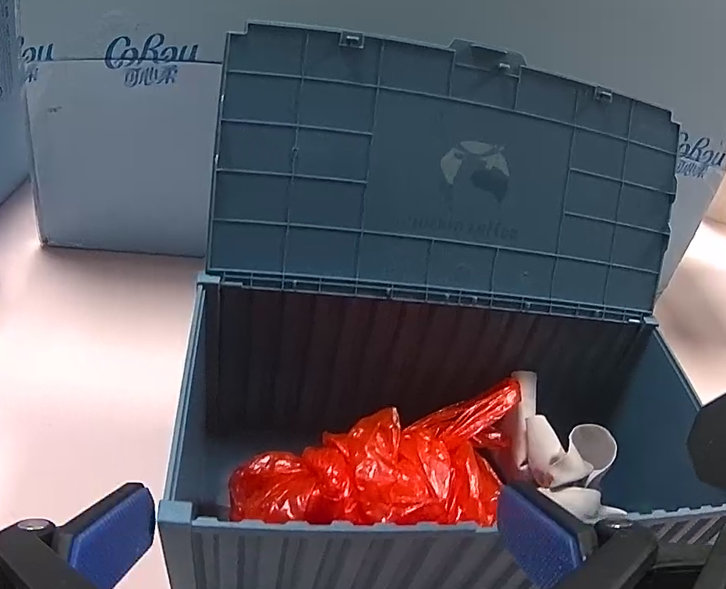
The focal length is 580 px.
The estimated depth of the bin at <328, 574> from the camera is 16.7 centimetres.
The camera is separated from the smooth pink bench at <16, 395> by 26.7 centimetres.
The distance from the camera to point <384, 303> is 23.9 centimetres.
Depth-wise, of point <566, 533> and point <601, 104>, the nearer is point <566, 533>.
